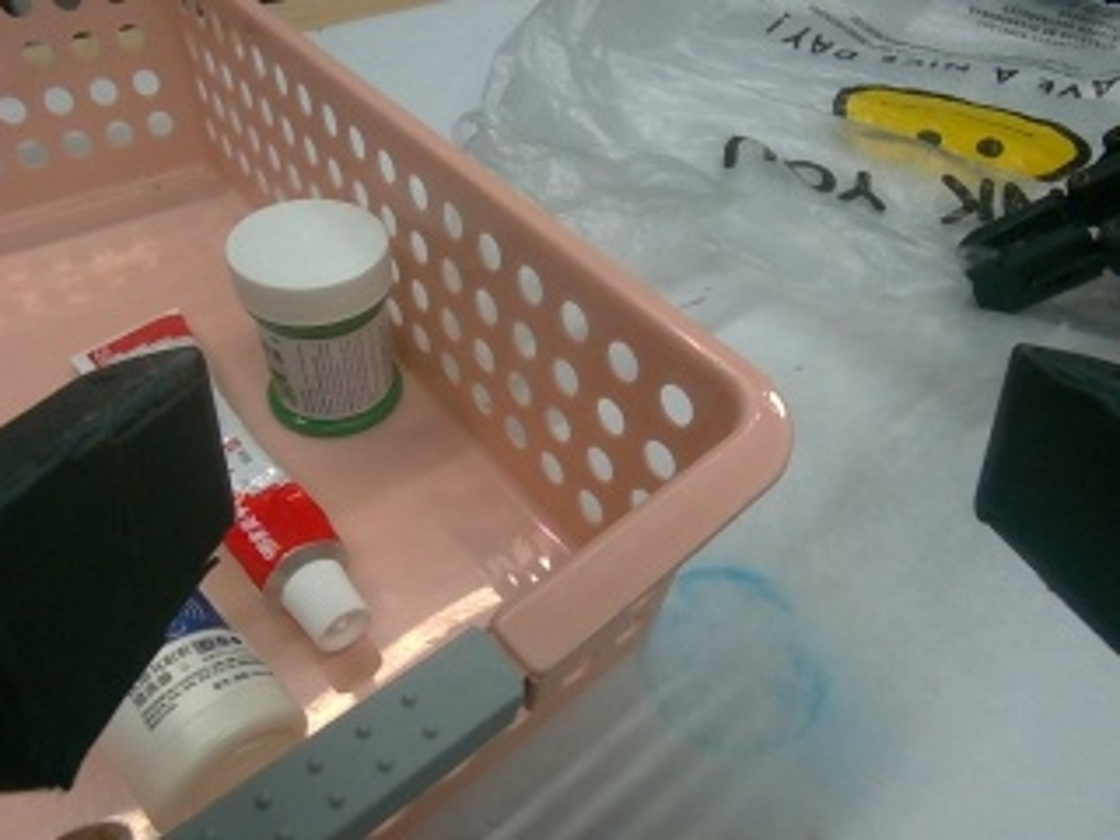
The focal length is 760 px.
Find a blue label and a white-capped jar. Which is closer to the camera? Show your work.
Blue label: at (208, 621), depth: about 15.1 cm
White-capped jar: at (306, 246), depth: about 19.0 cm
Comparison: 15.1 < 19.0
Answer: blue label
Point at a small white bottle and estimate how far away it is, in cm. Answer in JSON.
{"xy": [208, 719], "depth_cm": 13.5}
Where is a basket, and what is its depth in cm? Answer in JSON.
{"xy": [43, 183], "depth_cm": 27.5}
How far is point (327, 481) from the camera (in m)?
0.209
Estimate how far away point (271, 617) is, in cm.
18.2
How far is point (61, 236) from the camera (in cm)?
27.1
